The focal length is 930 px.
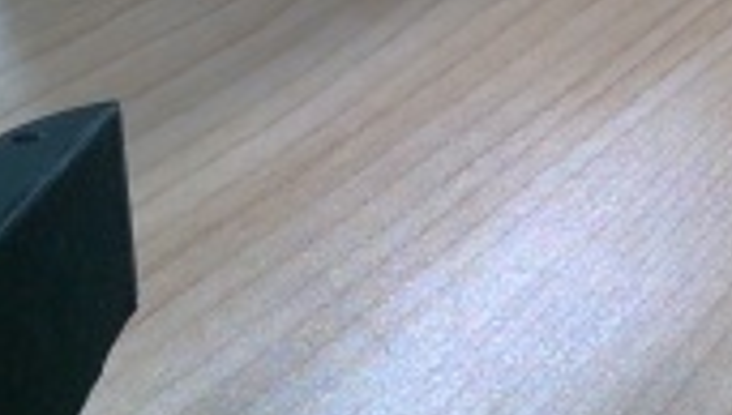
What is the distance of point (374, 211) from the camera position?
0.166m

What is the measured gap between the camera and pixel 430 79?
0.606ft

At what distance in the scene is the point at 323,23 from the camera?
19.5 cm

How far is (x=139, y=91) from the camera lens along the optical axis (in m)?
0.183

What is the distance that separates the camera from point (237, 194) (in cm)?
16.8

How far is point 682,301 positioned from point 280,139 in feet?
0.253

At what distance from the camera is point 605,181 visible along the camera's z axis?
169mm

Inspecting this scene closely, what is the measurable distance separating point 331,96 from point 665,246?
0.225 ft

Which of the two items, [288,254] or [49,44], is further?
[49,44]

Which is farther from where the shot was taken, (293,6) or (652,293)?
(293,6)

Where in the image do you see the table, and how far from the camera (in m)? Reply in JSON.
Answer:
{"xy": [520, 288], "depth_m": 0.156}

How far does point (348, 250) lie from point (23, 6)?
93 millimetres

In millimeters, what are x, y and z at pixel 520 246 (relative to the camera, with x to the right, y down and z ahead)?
(27, 6, 161)

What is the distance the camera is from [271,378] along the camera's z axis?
0.485 feet

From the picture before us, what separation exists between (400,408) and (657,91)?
8.4cm

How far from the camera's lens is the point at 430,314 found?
154 millimetres

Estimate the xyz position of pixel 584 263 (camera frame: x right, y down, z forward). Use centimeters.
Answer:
(3.7, 0.9, 15.9)

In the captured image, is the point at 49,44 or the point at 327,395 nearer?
the point at 327,395
